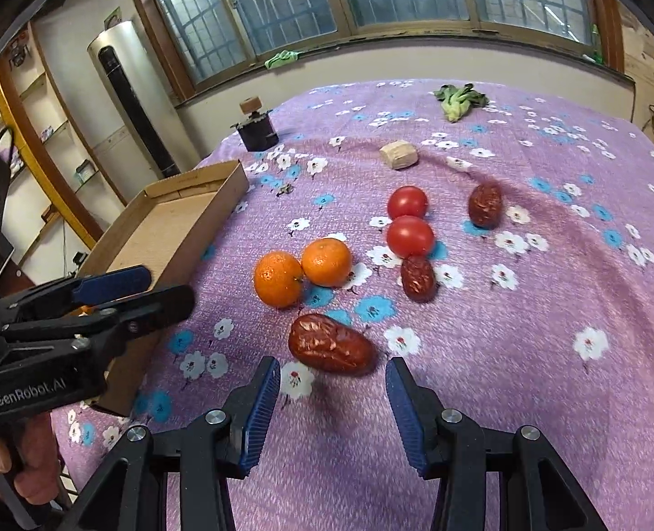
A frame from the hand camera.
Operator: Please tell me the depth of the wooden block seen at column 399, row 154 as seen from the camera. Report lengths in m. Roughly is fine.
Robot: Approx. 0.25m
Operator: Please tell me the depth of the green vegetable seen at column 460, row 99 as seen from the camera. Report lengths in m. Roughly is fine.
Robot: Approx. 0.34m
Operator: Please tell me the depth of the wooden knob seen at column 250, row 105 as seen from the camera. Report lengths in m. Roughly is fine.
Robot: Approx. 0.38m
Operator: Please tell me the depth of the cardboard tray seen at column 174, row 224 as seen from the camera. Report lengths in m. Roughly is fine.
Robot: Approx. 0.32m
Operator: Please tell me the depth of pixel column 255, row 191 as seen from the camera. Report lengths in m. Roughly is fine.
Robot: Approx. 0.33m
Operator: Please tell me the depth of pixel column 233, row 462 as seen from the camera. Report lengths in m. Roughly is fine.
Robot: Approx. 0.06m
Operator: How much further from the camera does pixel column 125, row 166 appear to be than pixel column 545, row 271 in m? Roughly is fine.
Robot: Approx. 1.48m
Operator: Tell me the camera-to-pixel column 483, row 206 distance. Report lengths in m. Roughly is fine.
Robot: Approx. 0.17m
